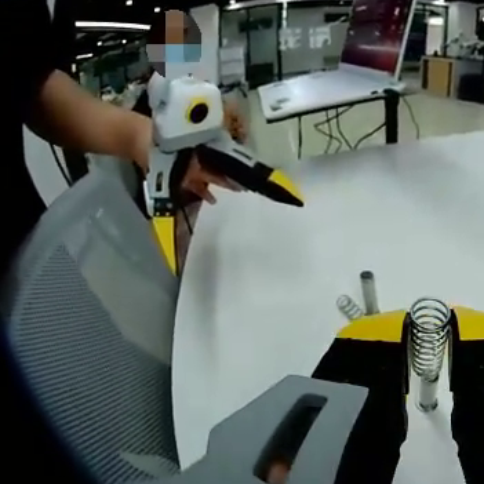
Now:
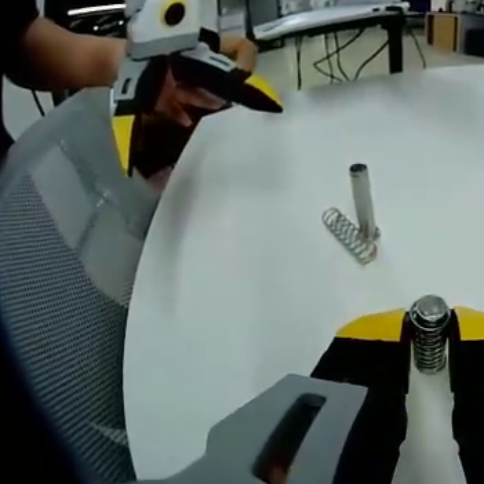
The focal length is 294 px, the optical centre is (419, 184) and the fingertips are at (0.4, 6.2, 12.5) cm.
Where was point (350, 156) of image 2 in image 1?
[355, 240]
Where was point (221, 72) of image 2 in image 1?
[244, 165]
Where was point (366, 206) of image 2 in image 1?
[372, 301]
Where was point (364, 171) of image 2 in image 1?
[372, 278]
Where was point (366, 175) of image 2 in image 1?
[373, 281]
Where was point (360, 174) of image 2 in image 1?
[369, 280]
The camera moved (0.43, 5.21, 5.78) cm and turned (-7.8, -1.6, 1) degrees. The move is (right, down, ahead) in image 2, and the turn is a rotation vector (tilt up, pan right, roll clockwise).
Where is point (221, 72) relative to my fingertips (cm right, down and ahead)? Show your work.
Match in image 1: (244, 165)
Lens distortion: too large to triangulate
Depth ~ 20.8 cm
Right of the camera ~ -18.0 cm
Down from the camera ~ -10.2 cm
From the fingertips = (right, down, depth) - fingertips = (-18.0, -10.2, 20.8) - (0.4, 6.2, 12.5) = (-18.4, -16.4, 8.3) cm
Is that point where the fingertips would close? no
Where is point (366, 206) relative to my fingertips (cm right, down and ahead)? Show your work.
Match in image 1: (372, 301)
Lens distortion: too large to triangulate
Depth ~ 19.3 cm
Right of the camera = (x - centre x) * depth / focal length = (366 - 419) * 19.3 / 294 = -3.5 cm
Down from the camera = (y - centre y) * depth / focal length = (206 - 184) * 19.3 / 294 = 1.4 cm
From the fingertips = (right, down, depth) - fingertips = (-3.5, 1.4, 19.3) - (0.4, 6.2, 12.5) = (-3.9, -4.8, 6.8) cm
Is that point where the fingertips would close? no
